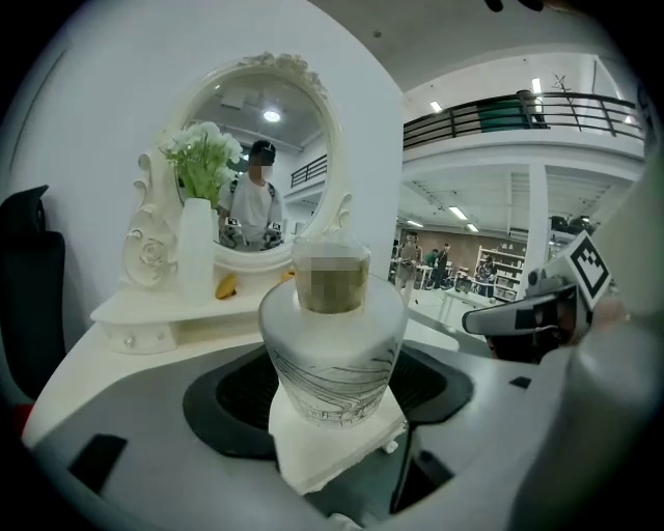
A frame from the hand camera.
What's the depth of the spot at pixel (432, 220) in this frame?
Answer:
About 449.0 centimetres from the camera.
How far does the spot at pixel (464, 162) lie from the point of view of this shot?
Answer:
It's roughly 169.8 centimetres from the lens.
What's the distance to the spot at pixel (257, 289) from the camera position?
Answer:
39.3 centimetres, roughly.
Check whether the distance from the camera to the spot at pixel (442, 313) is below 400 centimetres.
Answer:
yes
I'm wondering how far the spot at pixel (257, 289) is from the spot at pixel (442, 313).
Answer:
I'd say 280.9 centimetres.
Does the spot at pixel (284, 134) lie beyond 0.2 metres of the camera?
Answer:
yes
